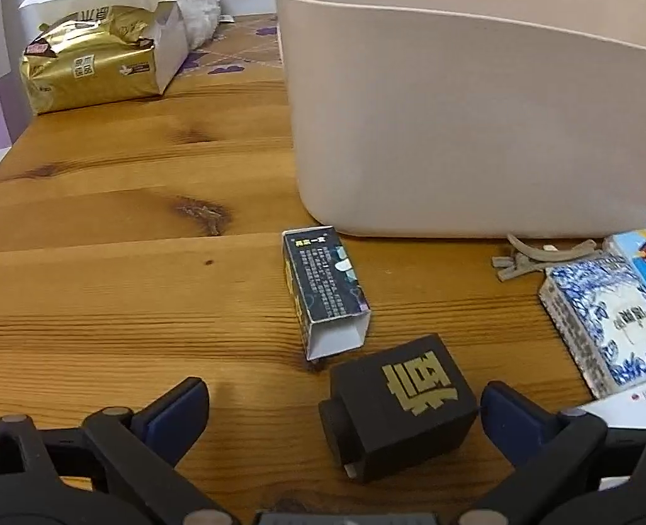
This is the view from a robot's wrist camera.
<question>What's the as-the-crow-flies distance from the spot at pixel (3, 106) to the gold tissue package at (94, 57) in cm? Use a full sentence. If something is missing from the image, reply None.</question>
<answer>The spot at pixel (3, 106) and the gold tissue package at (94, 57) sit about 24.8 centimetres from each other.</answer>
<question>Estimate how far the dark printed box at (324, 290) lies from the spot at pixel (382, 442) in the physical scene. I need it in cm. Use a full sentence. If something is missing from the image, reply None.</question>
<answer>The actual distance between the spot at pixel (382, 442) and the dark printed box at (324, 290) is close to 6.8 centimetres.</answer>
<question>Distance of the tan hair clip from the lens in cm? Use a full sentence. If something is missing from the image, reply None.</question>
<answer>The estimated depth of the tan hair clip from the camera is 21.1 centimetres.</answer>
